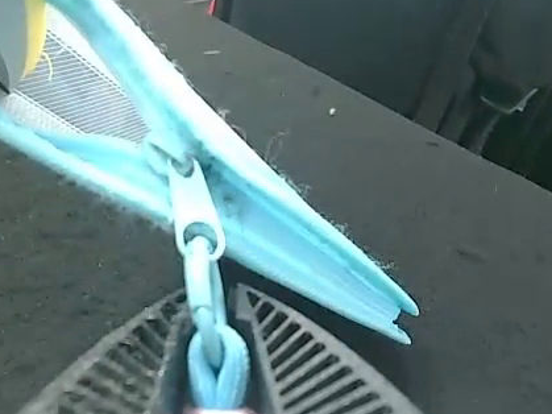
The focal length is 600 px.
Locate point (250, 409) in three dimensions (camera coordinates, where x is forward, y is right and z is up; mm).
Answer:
(119, -5, -40)

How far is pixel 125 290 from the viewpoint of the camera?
277mm

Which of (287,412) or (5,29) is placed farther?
(5,29)

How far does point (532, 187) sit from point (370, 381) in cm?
36.6

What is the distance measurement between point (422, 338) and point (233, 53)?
0.28 m

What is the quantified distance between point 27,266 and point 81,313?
37 millimetres

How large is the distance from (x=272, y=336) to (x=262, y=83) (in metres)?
0.36

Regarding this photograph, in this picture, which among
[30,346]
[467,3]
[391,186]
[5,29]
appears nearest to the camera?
[5,29]

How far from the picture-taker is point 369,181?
1.268 ft

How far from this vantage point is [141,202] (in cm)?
16.0

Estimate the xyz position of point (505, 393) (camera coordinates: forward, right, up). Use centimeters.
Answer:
(28.4, 10.6, -8.7)

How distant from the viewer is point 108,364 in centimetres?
10.3

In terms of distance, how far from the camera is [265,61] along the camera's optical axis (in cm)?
47.9

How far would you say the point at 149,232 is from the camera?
307 mm

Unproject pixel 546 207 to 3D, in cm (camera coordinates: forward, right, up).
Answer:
(41.0, 18.2, 0.0)

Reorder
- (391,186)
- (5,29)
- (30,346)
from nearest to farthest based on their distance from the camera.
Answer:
(5,29) < (30,346) < (391,186)

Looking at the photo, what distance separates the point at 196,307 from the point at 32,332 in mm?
157

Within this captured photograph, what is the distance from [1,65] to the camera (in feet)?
0.55

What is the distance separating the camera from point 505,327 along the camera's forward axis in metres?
0.32

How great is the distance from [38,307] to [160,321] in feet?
0.54

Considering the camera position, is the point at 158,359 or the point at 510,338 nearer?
the point at 158,359

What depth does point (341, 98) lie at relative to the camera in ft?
1.51

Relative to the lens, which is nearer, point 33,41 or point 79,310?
point 33,41
